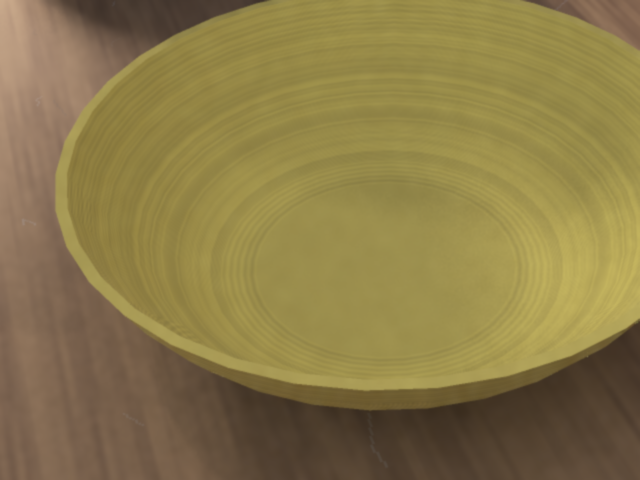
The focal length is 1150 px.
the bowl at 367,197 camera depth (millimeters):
354
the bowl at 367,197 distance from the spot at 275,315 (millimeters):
57
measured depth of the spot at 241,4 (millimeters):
457
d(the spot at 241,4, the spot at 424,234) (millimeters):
161
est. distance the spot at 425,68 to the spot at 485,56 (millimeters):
20
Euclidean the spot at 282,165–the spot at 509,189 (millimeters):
71
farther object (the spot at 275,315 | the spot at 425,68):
spot at 425,68
